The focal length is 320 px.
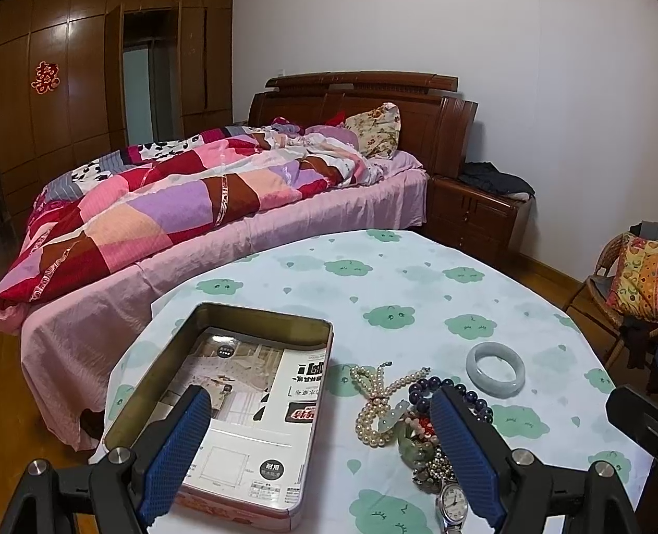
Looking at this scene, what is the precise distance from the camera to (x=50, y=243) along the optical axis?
708 millimetres

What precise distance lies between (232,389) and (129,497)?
244 millimetres

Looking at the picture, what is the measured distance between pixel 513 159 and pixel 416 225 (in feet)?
2.474

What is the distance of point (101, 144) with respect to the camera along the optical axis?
2356 millimetres

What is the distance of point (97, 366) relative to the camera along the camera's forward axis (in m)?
0.681

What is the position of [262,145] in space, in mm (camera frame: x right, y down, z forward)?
(-335, -628, 1540)

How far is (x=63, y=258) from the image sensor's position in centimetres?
65.0

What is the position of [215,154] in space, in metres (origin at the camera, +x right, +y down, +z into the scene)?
(-0.480, -0.494, 1.261)

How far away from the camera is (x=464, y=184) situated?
5.297 feet

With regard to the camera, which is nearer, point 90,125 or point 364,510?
point 364,510

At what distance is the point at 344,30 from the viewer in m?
2.009

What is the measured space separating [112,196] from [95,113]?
2.296 meters

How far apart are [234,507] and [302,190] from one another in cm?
118.1

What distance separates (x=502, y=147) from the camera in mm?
1624

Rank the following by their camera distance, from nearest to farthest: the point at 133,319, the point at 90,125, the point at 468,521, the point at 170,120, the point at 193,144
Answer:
the point at 468,521 → the point at 133,319 → the point at 193,144 → the point at 90,125 → the point at 170,120

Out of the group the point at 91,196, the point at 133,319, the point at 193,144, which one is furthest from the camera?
the point at 193,144

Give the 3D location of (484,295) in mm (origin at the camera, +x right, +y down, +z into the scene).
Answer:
(227, 36, 431)

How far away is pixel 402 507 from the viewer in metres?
0.186

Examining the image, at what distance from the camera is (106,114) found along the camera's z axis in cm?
228.1

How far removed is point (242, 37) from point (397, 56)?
1.983m

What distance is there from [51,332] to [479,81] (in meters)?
2.272

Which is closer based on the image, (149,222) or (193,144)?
(149,222)
